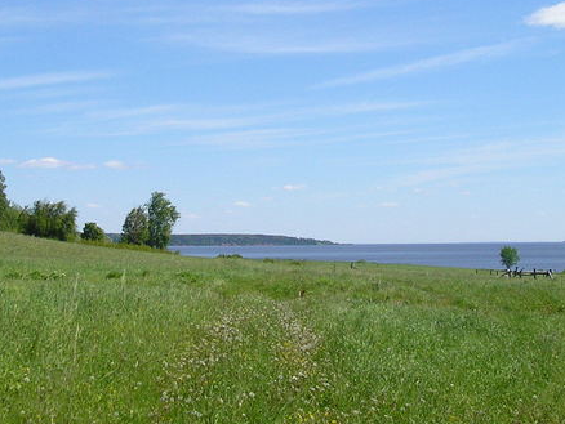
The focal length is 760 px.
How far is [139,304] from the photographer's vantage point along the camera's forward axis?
17815 mm

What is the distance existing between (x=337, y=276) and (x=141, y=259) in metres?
25.4

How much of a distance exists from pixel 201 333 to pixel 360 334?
3.86 metres

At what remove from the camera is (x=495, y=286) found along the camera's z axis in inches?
1608

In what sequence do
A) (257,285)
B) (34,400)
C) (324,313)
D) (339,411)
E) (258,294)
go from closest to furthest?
(34,400)
(339,411)
(324,313)
(258,294)
(257,285)

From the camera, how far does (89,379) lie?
10.6m

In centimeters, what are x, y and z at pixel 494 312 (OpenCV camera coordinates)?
(806, 381, 2972)

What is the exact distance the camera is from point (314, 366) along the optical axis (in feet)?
45.2

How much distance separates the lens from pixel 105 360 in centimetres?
1176

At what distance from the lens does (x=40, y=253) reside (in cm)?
6125

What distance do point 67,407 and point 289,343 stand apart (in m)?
6.82

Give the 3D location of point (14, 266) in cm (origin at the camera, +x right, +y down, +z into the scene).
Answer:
(-1354, 275, 3792)

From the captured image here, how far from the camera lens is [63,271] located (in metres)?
36.9

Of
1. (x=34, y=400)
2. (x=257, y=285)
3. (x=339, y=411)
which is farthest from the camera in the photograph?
(x=257, y=285)

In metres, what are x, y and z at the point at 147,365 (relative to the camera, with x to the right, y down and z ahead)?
(-2.15, 2.44, 12.14)

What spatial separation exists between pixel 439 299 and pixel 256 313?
624 inches

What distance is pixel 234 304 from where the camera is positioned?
2376 centimetres

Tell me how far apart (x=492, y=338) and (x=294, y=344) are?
674 centimetres

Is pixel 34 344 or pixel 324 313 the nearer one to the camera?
pixel 34 344

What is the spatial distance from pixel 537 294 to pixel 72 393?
3080cm

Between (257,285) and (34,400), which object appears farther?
(257,285)

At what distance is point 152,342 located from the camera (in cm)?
1367

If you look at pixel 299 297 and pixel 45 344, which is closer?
pixel 45 344
